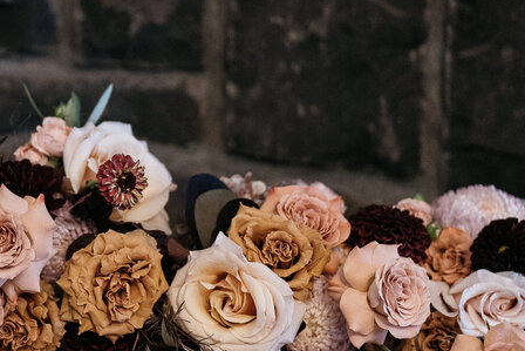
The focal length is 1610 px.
Input: I need the actual distance from the point at [93, 184] to the tan rose at pixel [234, 303], not the on-screen one. Use centimeters. Answer in JSON.
Output: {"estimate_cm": 13.5}
Input: What's the z-distance of the point at [273, 148] from the camera in centimeters? Answer in JSON.
Output: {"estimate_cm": 136.0}
Input: Distance of the tan rose at pixel [234, 303] from the lens in centimeters? Answer in JSON.
Output: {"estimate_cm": 108.4}
Input: Along the viewing direction, how far away is the floral arrangement in centimeters? Answer in JSON.
Output: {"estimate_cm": 109.9}
Input: What distance separates the point at [93, 184] from the camera in centimeters? Answer in JSON.
Output: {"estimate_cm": 113.9}
